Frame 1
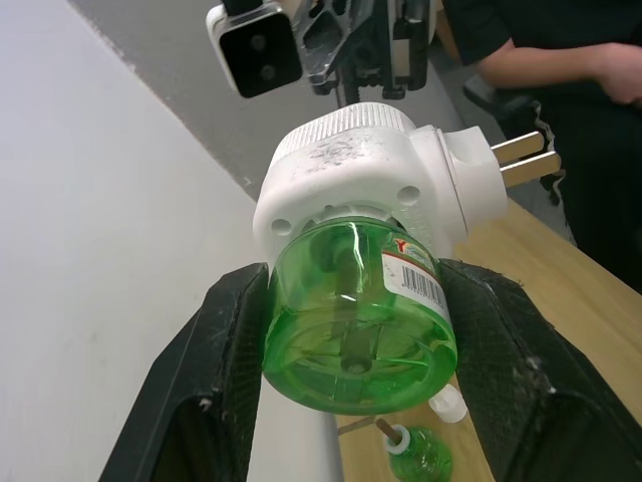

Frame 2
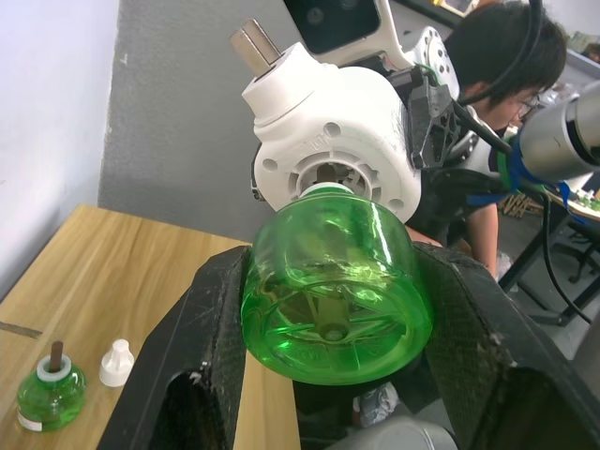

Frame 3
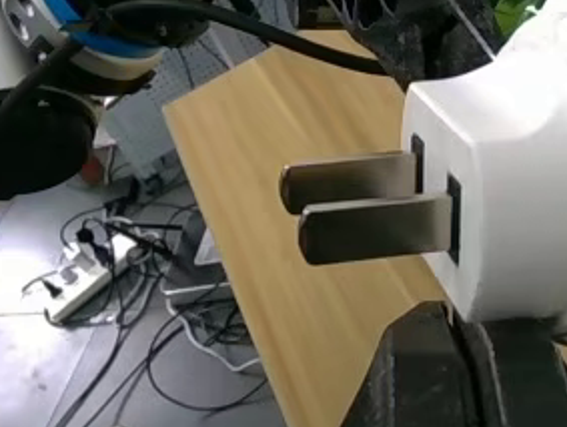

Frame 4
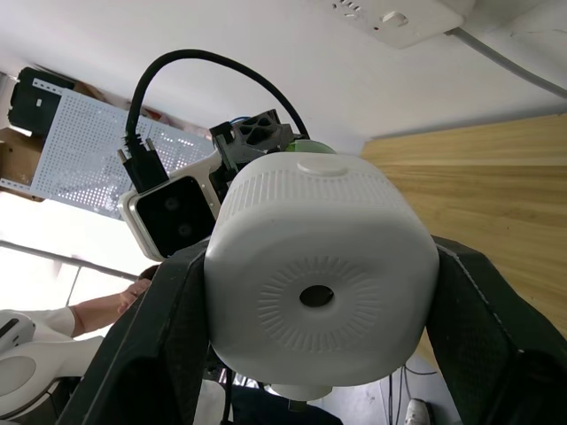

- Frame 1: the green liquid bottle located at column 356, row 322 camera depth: 77 mm
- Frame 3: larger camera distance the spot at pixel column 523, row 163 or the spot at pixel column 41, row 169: The spot at pixel column 41, row 169
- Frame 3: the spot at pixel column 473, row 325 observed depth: 80 mm
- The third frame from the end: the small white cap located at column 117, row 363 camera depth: 300 mm
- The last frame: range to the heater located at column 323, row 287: 86 mm
